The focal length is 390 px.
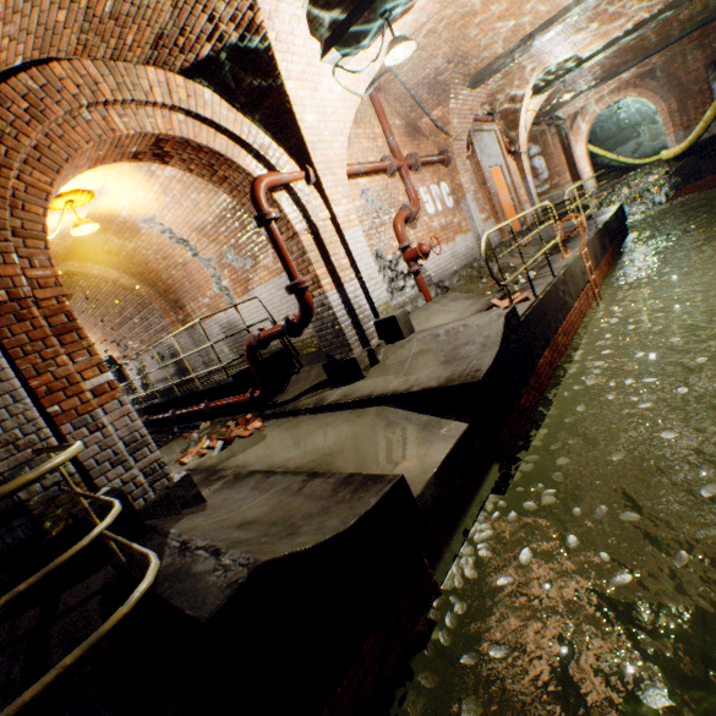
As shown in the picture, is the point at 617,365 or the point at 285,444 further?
the point at 617,365

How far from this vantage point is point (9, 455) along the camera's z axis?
3.19 m

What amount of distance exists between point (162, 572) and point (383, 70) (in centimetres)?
854

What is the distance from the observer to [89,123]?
14.0 feet

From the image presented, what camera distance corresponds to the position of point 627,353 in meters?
10.6

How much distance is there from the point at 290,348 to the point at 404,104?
235 inches

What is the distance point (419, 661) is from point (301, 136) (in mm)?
6330

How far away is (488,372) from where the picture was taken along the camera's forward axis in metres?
4.52

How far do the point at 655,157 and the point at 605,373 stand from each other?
25148 millimetres

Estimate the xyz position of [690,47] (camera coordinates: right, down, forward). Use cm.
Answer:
(1409, -1315, 1619)

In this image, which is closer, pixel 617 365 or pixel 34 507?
pixel 34 507

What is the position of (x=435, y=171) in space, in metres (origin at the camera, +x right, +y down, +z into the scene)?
(1.86, -4.46, 9.36)

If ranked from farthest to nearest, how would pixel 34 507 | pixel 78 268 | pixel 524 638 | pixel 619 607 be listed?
pixel 78 268
pixel 619 607
pixel 524 638
pixel 34 507

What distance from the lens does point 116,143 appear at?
462 centimetres

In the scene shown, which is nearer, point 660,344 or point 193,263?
point 193,263

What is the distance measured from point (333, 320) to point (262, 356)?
2508 mm

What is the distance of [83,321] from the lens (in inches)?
540

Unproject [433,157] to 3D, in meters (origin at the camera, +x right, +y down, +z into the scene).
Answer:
(1.77, -4.66, 9.07)

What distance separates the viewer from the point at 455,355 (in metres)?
5.24

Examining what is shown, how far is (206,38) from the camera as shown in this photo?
4574mm

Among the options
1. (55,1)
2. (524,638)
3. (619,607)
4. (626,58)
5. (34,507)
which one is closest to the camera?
(34,507)

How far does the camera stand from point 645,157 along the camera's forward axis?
25.5 metres

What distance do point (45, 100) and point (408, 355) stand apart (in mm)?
4969
